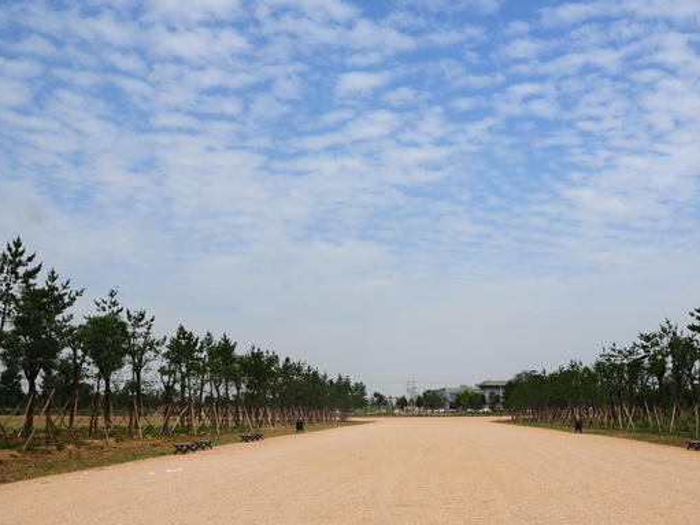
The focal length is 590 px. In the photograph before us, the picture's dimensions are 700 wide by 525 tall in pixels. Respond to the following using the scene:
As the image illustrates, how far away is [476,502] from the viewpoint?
30.3 ft

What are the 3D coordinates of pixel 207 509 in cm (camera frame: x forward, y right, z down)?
(946, -221, 389)

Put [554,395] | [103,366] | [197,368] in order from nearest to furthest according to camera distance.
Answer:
[103,366]
[197,368]
[554,395]

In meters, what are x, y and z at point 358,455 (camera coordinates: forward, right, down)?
(18.66, 0.30, 6.17)

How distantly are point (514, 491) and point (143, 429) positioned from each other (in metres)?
28.7

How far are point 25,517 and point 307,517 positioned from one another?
4325 mm

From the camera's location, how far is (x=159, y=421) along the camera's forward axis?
4169cm

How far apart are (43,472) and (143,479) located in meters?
4.26

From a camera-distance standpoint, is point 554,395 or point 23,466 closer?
point 23,466

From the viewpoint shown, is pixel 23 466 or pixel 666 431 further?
pixel 666 431

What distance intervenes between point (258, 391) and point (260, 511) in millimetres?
38934

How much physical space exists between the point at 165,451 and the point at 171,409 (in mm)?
13519

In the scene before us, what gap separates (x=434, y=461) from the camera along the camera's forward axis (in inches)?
642

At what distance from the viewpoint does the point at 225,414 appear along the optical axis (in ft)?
134

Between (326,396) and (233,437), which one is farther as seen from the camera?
(326,396)

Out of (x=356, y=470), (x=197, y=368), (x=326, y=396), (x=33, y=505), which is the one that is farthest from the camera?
(x=326, y=396)

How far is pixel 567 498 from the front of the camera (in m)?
9.41

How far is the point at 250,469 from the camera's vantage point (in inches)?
601

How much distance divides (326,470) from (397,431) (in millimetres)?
27213

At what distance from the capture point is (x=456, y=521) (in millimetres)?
7806

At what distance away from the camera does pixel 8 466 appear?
57.7 feet

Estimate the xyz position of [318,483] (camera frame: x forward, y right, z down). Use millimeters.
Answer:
(12109, -620, 4543)

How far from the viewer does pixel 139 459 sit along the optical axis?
20.1 meters
